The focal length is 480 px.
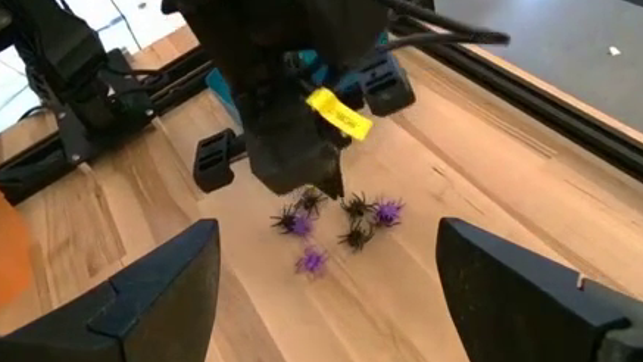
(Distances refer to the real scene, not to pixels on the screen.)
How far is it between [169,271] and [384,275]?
350mm

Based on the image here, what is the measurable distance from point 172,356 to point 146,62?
27.57 inches

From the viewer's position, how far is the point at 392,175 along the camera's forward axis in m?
0.473

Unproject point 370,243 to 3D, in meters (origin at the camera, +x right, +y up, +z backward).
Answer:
(0.042, -0.055, -0.433)

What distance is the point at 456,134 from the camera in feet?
1.592

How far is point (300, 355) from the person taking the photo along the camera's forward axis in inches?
15.19

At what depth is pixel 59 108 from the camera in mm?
654

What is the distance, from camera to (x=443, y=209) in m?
0.436

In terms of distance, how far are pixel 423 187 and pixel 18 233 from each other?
0.442 m

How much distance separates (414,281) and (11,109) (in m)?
2.558

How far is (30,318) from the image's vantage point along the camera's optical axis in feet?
1.539

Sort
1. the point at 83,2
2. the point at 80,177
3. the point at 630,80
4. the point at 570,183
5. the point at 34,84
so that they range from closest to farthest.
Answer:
the point at 570,183
the point at 34,84
the point at 80,177
the point at 630,80
the point at 83,2

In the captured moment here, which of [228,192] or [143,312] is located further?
[228,192]

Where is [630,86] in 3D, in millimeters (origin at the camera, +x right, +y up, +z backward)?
(991, 308, -1579)

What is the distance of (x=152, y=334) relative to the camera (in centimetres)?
6.6

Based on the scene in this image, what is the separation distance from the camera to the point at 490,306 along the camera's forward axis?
8.6 cm

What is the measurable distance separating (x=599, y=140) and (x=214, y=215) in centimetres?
36.5

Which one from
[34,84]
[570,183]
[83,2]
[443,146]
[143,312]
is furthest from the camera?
[83,2]

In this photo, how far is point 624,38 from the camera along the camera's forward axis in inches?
67.17

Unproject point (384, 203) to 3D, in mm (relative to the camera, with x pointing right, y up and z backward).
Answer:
(58, -21, -453)

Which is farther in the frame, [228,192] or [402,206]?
[228,192]

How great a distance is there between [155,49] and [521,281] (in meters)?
0.736

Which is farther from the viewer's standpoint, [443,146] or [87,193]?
[87,193]
